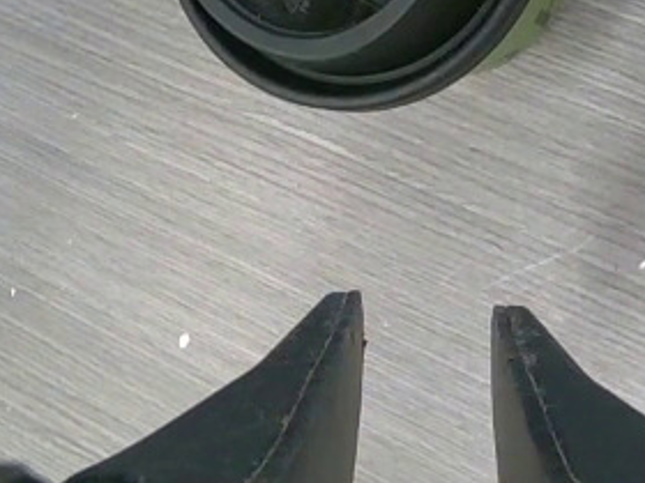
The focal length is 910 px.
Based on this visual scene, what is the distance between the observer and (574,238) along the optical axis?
28.5cm

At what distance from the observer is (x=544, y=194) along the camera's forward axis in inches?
11.32

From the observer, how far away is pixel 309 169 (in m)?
0.32

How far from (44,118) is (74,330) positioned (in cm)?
8.4

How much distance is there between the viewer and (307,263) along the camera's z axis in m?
0.33

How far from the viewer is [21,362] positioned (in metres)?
0.39

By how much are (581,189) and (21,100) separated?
0.22 metres

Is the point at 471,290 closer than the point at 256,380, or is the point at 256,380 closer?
the point at 256,380

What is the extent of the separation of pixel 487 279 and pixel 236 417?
214 mm

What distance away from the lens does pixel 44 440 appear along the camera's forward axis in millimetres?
386

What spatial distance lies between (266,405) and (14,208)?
0.30m

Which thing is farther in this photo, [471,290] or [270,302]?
[270,302]

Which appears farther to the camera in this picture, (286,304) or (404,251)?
(286,304)

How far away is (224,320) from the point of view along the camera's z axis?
0.34 metres

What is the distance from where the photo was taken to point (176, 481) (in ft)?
0.25

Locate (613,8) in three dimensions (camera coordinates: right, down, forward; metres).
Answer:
(0.091, -0.073, 0.270)

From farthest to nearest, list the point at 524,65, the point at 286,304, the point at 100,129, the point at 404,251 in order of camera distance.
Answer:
the point at 100,129 → the point at 286,304 → the point at 404,251 → the point at 524,65

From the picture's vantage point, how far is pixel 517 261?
11.58 inches

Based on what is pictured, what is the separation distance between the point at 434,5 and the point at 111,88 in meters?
0.20

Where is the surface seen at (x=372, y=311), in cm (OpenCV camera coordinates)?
(1.8, 2.5, 31.8)

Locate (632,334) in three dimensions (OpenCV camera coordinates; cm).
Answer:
(10.0, 3.0, 28.1)

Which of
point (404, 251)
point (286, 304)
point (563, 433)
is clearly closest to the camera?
point (563, 433)

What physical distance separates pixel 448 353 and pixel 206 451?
0.23 m
